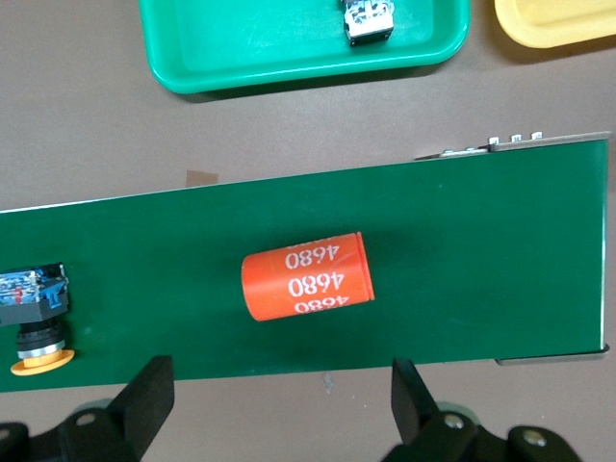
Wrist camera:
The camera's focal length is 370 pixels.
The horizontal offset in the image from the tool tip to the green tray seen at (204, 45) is 3 in left.
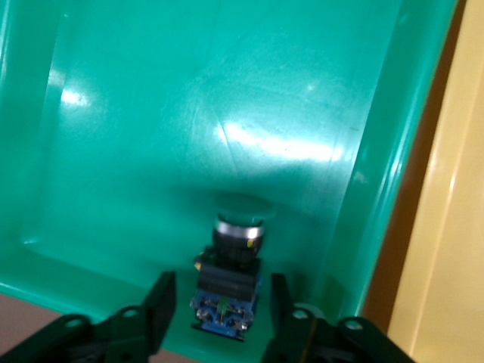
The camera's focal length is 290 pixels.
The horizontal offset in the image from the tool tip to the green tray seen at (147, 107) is 2 in left.
